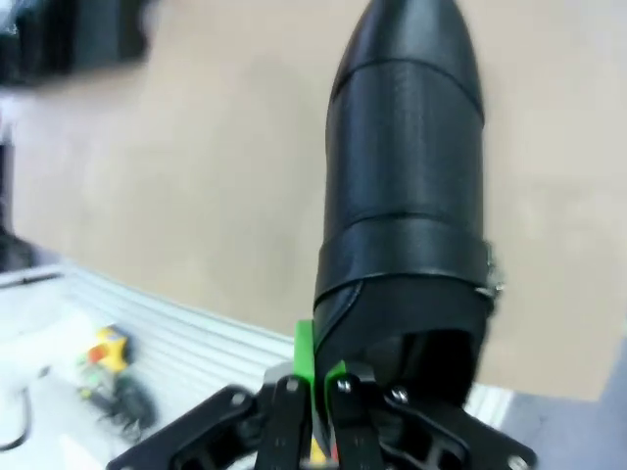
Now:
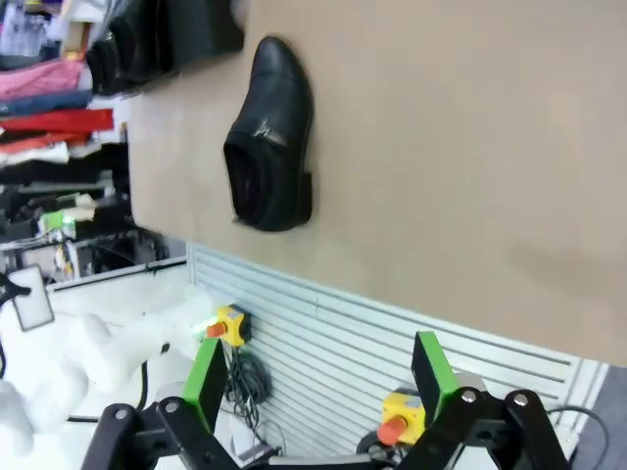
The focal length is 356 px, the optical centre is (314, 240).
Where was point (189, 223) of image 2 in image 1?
[72, 241]
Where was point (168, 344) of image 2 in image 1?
[48, 367]
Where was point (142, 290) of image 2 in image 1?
[19, 306]
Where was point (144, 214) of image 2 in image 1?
[22, 224]
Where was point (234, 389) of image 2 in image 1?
[119, 412]
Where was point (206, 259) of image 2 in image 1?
[83, 276]
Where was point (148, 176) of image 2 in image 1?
[30, 184]
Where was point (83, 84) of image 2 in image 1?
out of view
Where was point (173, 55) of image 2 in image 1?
[73, 58]
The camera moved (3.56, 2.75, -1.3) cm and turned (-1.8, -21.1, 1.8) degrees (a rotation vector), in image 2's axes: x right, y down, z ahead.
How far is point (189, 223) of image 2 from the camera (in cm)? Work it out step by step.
Match in image 1: (72, 241)
Lens distortion: too large to triangulate
Estimated depth: about 71.6 cm
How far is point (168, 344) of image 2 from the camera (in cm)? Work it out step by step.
Match in image 1: (48, 367)
Lens distortion: too large to triangulate
Estimated depth: about 84.1 cm
